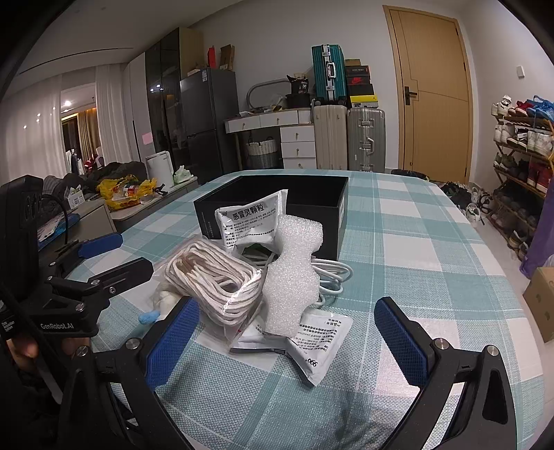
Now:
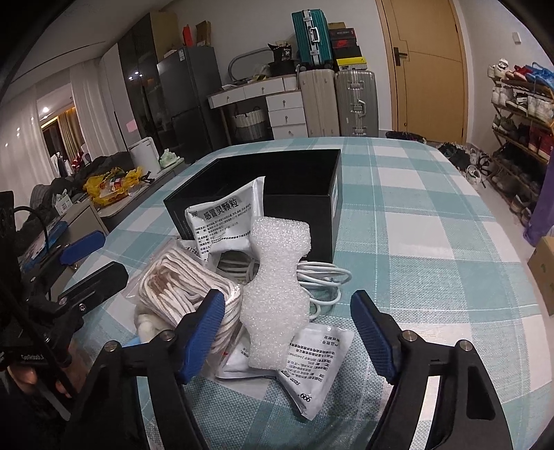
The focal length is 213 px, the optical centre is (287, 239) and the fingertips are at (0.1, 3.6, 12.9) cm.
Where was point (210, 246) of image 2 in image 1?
[235, 241]
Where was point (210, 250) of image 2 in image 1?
[235, 244]
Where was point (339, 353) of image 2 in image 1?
[340, 332]
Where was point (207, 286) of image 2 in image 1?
[233, 269]
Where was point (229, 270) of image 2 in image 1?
[250, 261]
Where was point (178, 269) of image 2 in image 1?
[205, 255]
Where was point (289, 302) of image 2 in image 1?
[303, 280]
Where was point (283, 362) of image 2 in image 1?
[294, 331]
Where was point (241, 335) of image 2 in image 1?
[257, 314]
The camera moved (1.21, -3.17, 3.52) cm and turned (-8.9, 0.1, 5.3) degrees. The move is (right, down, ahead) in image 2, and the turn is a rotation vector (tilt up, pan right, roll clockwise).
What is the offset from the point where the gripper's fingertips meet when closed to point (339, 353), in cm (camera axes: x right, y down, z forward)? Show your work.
Match in image 1: (340, 332)
Lens distortion: too large to triangulate
Depth ≈ 12.3 cm
Right of the camera ≈ 3.4 cm
Down from the camera ≈ 7.5 cm
From the fingertips = (right, down, depth) - fingertips = (3.4, 7.5, 12.3) - (0.1, 3.6, 12.9) = (3.3, 3.9, -0.6) cm
Between the fingers? no
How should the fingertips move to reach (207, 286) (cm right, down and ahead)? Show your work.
Match in image 1: (233, 269)
Lens distortion: small
Without the rotation = (233, 269) rotated by (8.9, -0.1, -5.3) degrees = (235, 241)
Disparity in y = 241 - 286 = -45 px
Pixels from centre = 241 - 239 = 2 px
Depth = (focal length * move down - pixels from centre * move ahead) / disparity = (213 * (-3.17) - 2 * 3.52) / (-45) = (-675.21 - 7.04) / (-45) = -682.25 / (-45) = 15.2 cm
Right of the camera ≈ -6.1 cm
Down from the camera ≈ 3.6 cm
From the fingertips = (right, down, depth) - fingertips = (-6.1, 3.6, 15.2) - (0.1, 3.6, 12.9) = (-6.2, 0.0, 2.3) cm
Between the fingers? no
